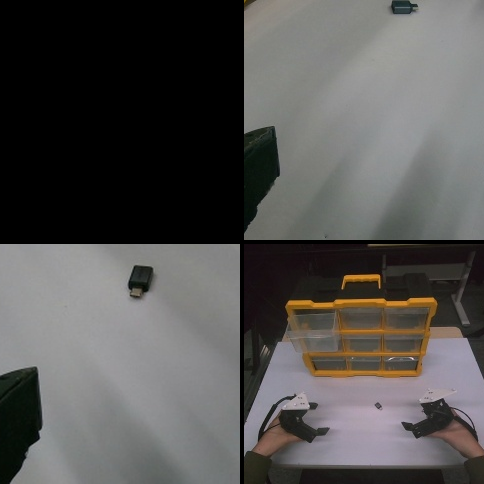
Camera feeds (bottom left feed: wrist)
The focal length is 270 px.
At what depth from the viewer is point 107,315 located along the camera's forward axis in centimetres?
18.6

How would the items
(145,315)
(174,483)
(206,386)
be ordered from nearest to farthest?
1. (174,483)
2. (206,386)
3. (145,315)

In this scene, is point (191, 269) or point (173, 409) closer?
point (173, 409)

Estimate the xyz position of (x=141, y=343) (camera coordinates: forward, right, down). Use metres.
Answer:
(0.171, 0.014, -0.013)

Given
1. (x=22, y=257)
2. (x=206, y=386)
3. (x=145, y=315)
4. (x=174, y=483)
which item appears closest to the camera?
(x=174, y=483)

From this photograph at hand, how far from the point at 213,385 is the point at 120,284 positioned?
0.101 m

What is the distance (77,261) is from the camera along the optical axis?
0.217 m

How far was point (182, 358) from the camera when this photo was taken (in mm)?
162

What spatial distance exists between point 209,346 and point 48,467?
114 millimetres

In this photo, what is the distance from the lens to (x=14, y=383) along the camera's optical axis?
77 millimetres

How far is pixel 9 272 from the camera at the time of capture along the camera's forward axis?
223 mm

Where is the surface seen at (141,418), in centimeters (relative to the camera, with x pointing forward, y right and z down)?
(14.8, 1.2, 3.0)

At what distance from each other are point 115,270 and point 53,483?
0.492 feet

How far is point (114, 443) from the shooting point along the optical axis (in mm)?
145

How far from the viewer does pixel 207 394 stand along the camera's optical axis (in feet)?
0.489

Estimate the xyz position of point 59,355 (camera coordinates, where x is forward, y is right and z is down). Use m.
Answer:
(0.176, -0.038, -0.005)

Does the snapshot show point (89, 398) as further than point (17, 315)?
No

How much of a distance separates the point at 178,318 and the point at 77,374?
0.075 m

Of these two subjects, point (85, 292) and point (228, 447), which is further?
point (85, 292)

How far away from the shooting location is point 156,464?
0.447ft

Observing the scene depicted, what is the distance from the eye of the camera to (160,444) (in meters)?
0.140

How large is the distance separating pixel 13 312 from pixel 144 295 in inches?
3.76

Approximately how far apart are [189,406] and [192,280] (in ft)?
0.313
